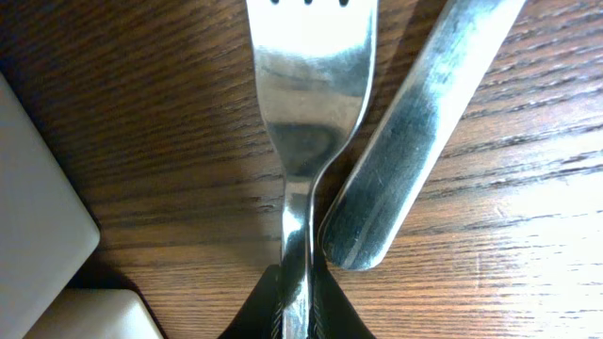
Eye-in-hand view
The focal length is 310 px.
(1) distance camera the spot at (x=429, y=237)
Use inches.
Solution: 3.0 inches, roughly.
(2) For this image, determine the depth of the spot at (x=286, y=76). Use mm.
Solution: About 65 millimeters.
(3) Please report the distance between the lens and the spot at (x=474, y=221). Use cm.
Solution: Looks like 7.1 centimeters.
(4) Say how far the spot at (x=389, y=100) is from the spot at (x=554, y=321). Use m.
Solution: approx 0.071 meters
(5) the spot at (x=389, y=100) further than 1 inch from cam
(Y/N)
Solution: Y.
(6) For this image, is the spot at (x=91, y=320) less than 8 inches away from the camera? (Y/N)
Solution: Y.
